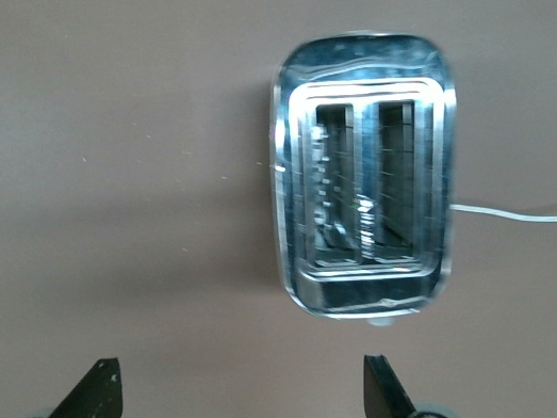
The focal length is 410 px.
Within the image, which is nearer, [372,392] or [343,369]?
[372,392]

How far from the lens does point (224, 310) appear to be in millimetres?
563

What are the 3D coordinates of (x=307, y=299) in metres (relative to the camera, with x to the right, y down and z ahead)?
(0.026, 0.082, 0.373)

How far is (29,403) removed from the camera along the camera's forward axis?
0.578 metres

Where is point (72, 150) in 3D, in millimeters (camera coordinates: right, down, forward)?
(-264, -74, 522)

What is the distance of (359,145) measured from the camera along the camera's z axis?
35.3 centimetres

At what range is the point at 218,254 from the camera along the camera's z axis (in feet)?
1.804

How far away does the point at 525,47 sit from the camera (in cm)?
51.7

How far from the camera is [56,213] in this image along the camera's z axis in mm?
535

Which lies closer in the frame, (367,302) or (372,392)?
(372,392)

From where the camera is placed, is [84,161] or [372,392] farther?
[84,161]

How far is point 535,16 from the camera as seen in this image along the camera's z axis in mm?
511

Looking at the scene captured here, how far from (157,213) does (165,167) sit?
0.202 ft

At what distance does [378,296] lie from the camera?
373 millimetres

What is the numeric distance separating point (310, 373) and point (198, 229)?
0.849 ft

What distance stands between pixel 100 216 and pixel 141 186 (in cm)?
6.9

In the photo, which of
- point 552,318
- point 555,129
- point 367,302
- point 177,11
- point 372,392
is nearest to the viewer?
point 372,392

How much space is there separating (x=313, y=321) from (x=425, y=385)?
7.55 inches

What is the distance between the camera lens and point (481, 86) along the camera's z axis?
523mm

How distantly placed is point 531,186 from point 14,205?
682 mm

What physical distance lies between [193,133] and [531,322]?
53.1 cm

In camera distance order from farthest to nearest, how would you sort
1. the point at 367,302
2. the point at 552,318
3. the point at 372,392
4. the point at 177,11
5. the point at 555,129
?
the point at 552,318 > the point at 555,129 > the point at 177,11 > the point at 367,302 > the point at 372,392

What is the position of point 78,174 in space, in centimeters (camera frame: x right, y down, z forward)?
(-26.0, -4.5, 52.7)
